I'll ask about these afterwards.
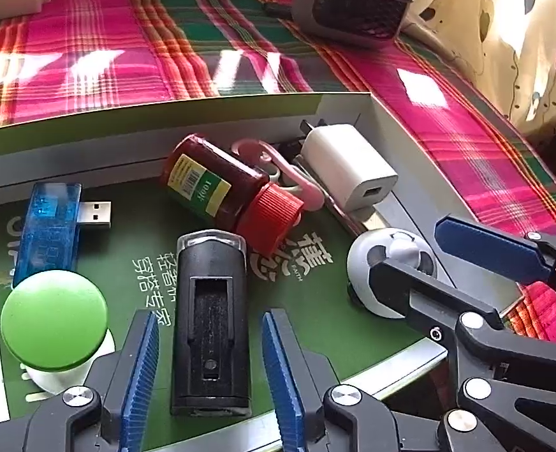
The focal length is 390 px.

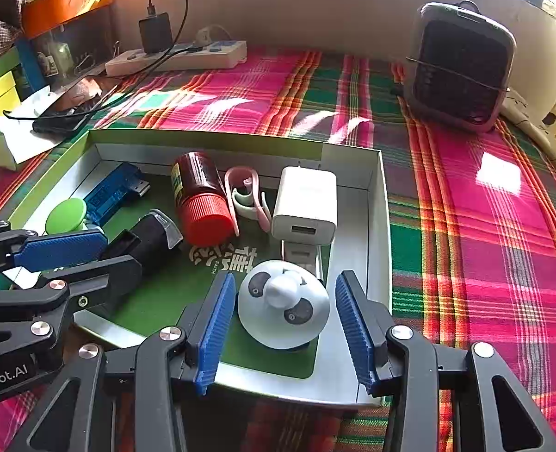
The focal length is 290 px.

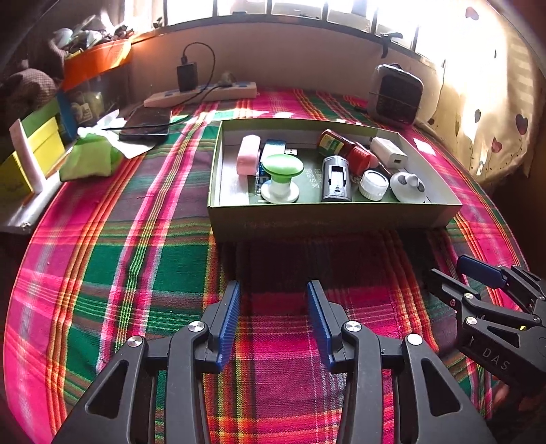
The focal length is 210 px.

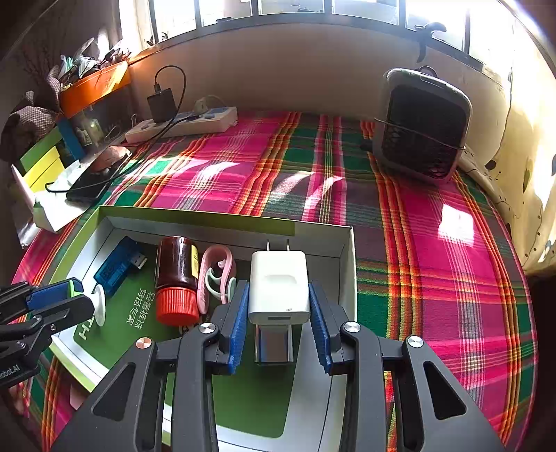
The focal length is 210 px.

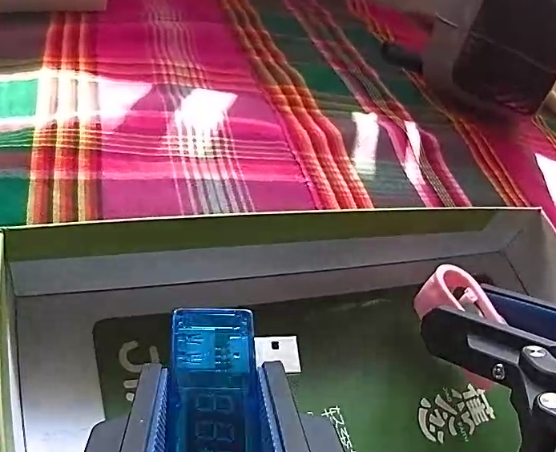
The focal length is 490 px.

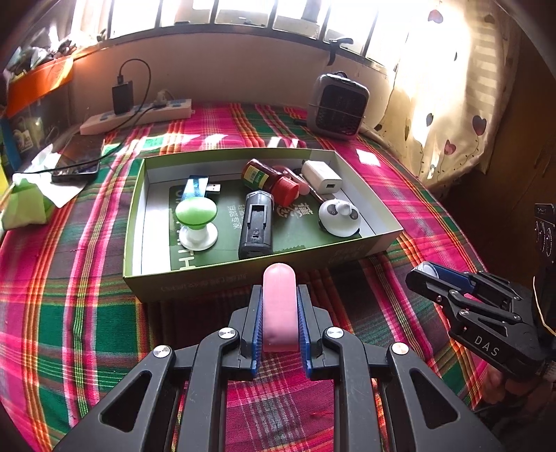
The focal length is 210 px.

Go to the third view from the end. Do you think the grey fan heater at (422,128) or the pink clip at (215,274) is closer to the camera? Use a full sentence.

In the depth comparison of the grey fan heater at (422,128) and the pink clip at (215,274), the closer one is the pink clip.

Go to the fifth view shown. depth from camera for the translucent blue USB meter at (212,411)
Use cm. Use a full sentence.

The distance between the camera and the translucent blue USB meter at (212,411) comes out to 11.7cm.

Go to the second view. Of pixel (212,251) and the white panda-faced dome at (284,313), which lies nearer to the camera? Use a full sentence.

In the depth comparison of pixel (212,251) and the white panda-faced dome at (284,313), the closer one is the white panda-faced dome at (284,313).

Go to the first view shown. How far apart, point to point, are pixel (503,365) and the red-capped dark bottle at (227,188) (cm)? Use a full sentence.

A string stretched from pixel (503,365) to the red-capped dark bottle at (227,188) would measure 11.8cm.

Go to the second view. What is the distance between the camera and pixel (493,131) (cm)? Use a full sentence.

The z-distance from the camera to pixel (493,131) is 27.0cm.

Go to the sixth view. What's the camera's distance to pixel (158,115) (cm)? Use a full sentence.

The camera sees pixel (158,115) at a depth of 32.6cm.

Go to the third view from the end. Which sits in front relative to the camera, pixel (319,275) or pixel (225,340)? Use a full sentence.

Between pixel (319,275) and pixel (225,340), the one that comes first in depth is pixel (225,340).

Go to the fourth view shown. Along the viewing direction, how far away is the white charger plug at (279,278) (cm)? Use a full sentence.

The distance between the lens and the white charger plug at (279,278) is 11.6cm.

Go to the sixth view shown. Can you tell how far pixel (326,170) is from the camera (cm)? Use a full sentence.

The estimated depth of pixel (326,170) from the camera is 23.4cm.

